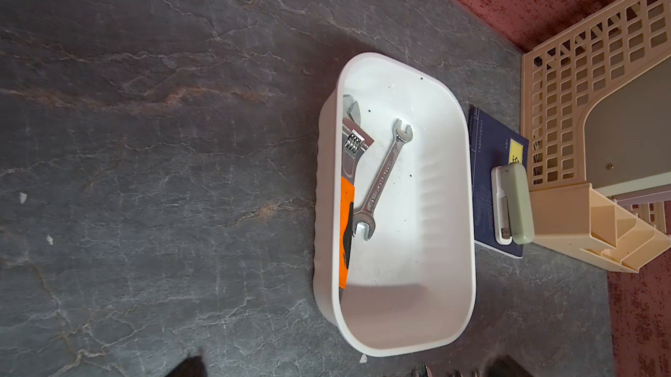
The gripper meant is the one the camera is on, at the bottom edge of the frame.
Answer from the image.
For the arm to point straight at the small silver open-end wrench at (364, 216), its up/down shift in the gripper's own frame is 6.1 centimetres down.
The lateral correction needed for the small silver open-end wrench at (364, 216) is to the right.
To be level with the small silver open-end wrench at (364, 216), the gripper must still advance 20.7 centimetres.
